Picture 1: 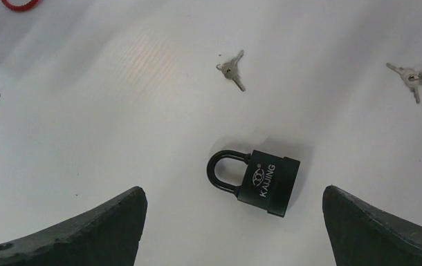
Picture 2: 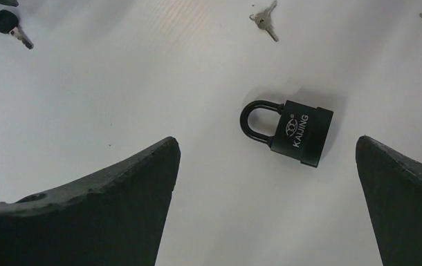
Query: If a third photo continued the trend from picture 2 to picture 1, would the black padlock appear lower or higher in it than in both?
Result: lower
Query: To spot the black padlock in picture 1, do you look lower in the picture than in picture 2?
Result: yes
